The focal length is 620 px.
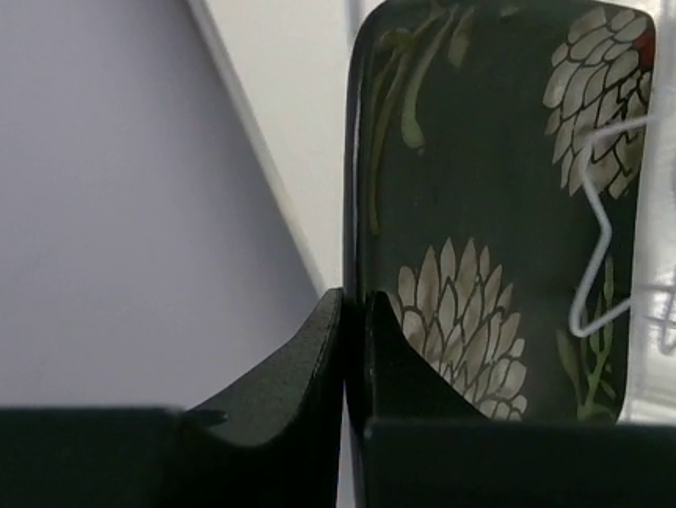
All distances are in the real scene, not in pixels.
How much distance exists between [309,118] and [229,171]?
0.10 meters

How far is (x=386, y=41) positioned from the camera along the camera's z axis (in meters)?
0.15

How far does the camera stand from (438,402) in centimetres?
8.2

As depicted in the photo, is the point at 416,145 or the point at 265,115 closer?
the point at 416,145

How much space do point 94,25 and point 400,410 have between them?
41.8 centimetres

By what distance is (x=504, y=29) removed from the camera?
177mm

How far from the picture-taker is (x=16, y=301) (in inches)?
13.33

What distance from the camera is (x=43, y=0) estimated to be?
0.40 metres

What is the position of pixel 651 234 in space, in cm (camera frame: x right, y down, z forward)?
(15.5, -1.0, 29.2)

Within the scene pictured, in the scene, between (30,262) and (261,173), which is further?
(261,173)

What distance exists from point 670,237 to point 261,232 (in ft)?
0.93

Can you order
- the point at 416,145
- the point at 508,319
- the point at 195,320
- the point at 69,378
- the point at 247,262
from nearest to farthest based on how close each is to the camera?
the point at 416,145, the point at 508,319, the point at 69,378, the point at 195,320, the point at 247,262

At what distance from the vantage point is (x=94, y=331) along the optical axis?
36.3 cm

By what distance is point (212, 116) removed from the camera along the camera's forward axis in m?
0.47

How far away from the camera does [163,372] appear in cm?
38.6

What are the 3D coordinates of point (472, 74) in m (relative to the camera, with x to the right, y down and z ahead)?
(0.039, -0.051, 0.171)

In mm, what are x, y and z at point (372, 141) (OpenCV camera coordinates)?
(8, -27, 148)

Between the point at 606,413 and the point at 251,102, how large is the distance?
29.4 cm

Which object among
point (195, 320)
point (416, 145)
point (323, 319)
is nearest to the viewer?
point (323, 319)

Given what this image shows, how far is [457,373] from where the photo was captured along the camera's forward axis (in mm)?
190

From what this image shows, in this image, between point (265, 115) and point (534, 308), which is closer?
point (534, 308)

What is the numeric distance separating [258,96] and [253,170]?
7.4cm

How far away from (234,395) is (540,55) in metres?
0.16
